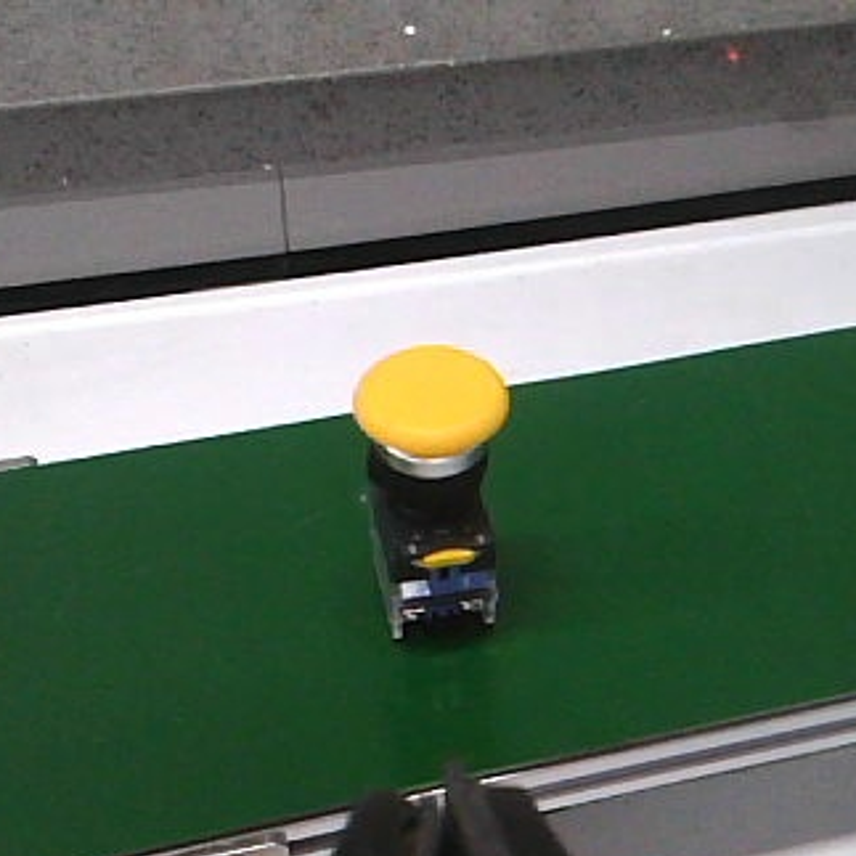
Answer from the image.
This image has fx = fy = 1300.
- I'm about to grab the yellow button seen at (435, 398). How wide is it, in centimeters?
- Maybe 3.6 cm.
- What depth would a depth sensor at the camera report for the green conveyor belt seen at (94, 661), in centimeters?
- Estimated at 35.6 cm.
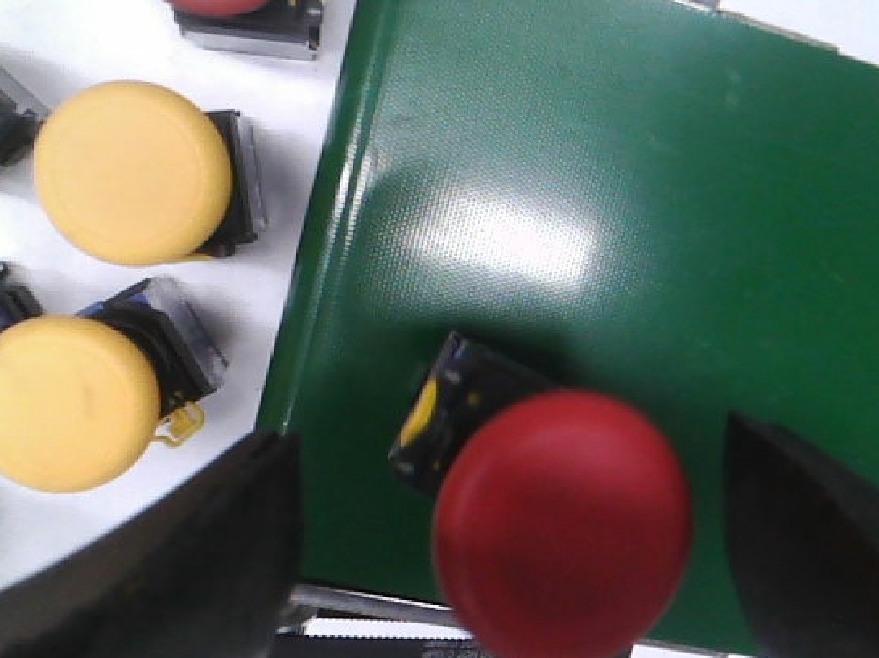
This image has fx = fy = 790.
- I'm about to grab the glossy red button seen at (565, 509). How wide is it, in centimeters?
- Maybe 4.1 cm.
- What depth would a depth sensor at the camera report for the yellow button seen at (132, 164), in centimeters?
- Estimated at 16.4 cm.
